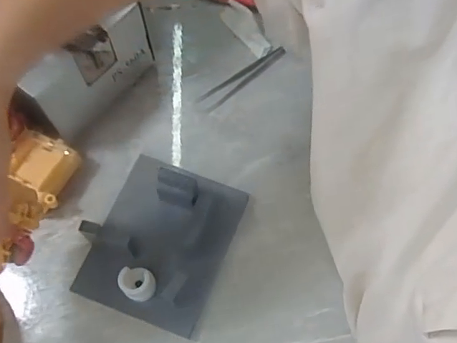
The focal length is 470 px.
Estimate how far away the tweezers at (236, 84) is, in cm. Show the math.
Edges: (205, 107), (285, 50)
Physical size parallel to the image plane ≈ 9.8 cm
Size in pixels = √((285 - 205)² + (107 - 50)²) = 98 px
Depth = focal length · physical size / size in pixels = 470 · 9.8 / 98 = 47.0 cm
